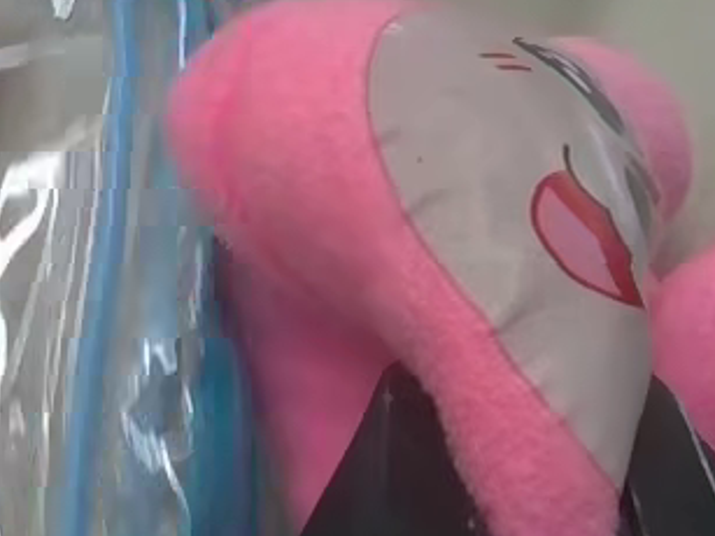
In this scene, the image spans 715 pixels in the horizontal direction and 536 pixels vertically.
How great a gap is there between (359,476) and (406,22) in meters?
0.049

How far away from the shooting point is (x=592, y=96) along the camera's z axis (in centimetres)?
9.7

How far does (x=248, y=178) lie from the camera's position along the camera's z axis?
3.51 inches

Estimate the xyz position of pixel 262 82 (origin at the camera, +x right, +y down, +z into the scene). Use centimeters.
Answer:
(-0.9, -1.7, 8.8)

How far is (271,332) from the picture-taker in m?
0.097

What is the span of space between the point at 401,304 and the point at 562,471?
2.0cm

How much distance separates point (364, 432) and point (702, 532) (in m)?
0.024

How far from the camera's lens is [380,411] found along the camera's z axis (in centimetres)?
6.7

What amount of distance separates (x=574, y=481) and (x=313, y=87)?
43mm

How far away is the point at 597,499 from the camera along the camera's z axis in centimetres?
6.2

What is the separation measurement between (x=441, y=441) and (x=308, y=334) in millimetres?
28

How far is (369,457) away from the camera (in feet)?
0.204

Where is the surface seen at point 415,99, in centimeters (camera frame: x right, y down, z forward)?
(0.5, -1.5, 8.3)

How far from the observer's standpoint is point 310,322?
0.296 feet

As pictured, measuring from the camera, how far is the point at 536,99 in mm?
85

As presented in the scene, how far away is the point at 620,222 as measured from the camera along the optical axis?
0.263 feet

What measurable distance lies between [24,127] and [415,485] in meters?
0.132

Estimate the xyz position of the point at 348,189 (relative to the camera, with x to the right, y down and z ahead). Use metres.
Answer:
(-0.001, -0.007, 0.081)
